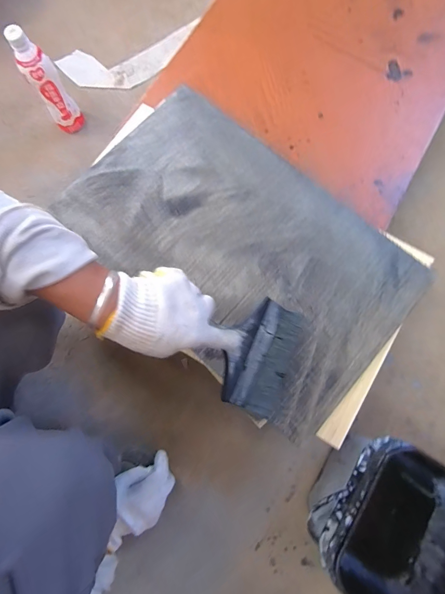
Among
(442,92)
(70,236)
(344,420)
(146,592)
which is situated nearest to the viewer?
(70,236)

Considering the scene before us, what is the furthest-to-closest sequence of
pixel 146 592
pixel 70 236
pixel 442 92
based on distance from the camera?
1. pixel 442 92
2. pixel 146 592
3. pixel 70 236

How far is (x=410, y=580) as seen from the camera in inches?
17.81

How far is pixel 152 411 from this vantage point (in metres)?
0.58

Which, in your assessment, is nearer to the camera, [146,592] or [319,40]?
[146,592]

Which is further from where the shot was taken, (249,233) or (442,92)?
(442,92)

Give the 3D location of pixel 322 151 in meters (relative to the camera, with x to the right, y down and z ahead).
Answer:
(0.196, -0.283, 0.612)

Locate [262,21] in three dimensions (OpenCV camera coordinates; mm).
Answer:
(85, -574, 669)

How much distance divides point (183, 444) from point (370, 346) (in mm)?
380

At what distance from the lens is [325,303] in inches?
19.24

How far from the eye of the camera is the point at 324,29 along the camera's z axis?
0.67 meters

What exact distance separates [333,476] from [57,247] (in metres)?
0.56

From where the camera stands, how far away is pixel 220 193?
543 mm

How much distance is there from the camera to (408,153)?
1.959ft

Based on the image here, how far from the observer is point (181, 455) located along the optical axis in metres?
0.56

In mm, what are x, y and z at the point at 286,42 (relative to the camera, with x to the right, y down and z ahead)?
(133, -523, 657)

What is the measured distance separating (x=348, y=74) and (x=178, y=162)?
0.41 meters

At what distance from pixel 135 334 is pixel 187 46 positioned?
0.67m

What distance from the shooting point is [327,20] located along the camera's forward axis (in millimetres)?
677

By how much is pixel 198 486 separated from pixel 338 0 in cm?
105.2

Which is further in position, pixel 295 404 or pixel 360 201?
pixel 360 201

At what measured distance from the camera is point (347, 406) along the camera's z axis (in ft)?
1.48

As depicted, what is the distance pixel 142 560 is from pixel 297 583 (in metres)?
0.28
